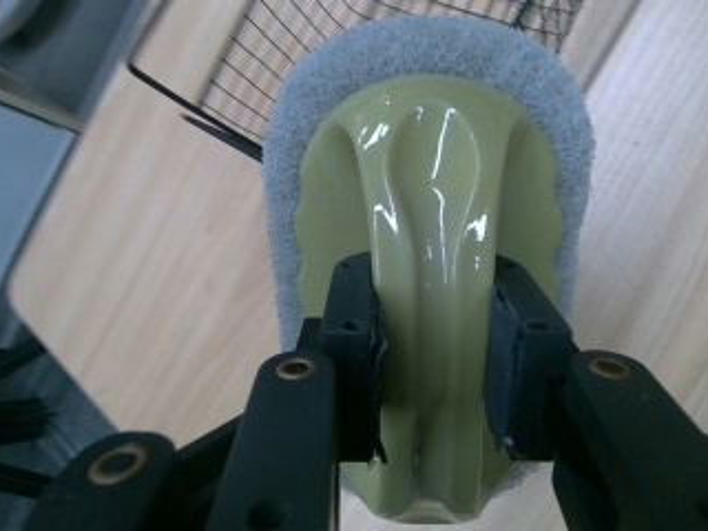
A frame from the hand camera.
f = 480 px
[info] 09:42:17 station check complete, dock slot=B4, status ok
Input: What's the distance to the scrubber at pixel (428, 167) from the camera position?
Output: 0.084m.
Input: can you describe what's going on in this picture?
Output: a black gripper has hold of the shiny green handle of a scrubber with a grey-blue pad. it's above a light wood-look table, with a black wire basket partly in view behind it.
Input: The basket at pixel (273, 56) is it farther from camera than pixel (34, 32)? True or false?
Output: False.
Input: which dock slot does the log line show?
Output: slot B4
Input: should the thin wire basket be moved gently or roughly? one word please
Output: gently
Input: how far away is pixel (186, 476) from the camera in this shot
Output: 0.064m.
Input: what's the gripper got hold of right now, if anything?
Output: the green handle of a scrubber
